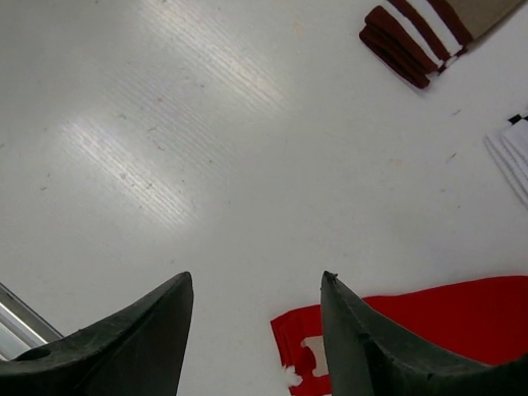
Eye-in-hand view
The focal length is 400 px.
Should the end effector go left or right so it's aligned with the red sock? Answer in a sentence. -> The answer is right.
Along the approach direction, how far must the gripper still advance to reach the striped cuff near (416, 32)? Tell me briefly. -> Something like 25.2 cm.
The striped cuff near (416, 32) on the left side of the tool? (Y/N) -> N
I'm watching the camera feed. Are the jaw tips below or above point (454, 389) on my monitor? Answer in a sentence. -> In the image, the jaw tips are above point (454, 389).
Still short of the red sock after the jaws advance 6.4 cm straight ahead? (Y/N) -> Y
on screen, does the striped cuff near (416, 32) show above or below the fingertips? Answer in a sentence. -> The striped cuff near (416, 32) appears above the fingertips in the photo.
